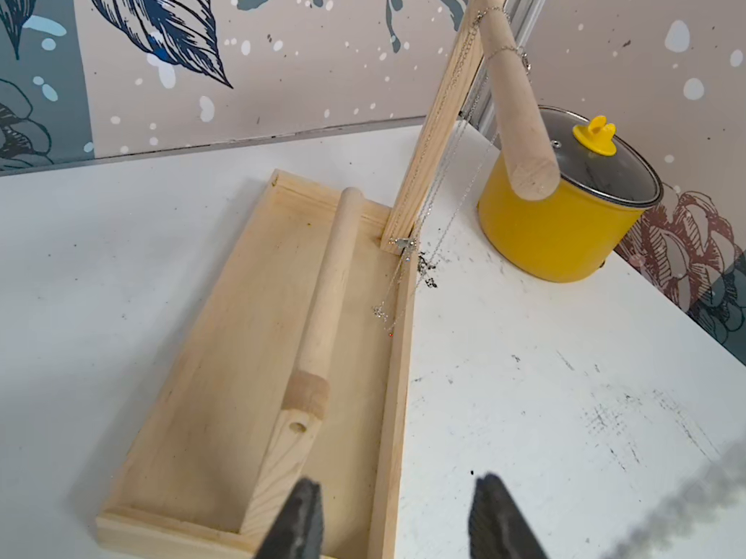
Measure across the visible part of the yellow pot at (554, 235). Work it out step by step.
Physical span ~ 16.3 cm
Opposite edges: (507, 257), (615, 137)
Span in the image = sqrt((615 - 507)**2 + (257 - 137)**2) = 161 px
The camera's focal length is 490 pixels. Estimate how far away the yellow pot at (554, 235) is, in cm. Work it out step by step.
Distance from the camera = focal length * physical span / span in the image = 490 * 16.3 / 161 = 49.6 cm
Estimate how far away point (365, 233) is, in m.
0.50
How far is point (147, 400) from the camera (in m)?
0.32
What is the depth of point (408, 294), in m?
0.41
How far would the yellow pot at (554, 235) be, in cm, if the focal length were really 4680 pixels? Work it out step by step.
Distance from the camera = focal length * physical span / span in the image = 4680 * 16.3 / 161 = 473.8 cm
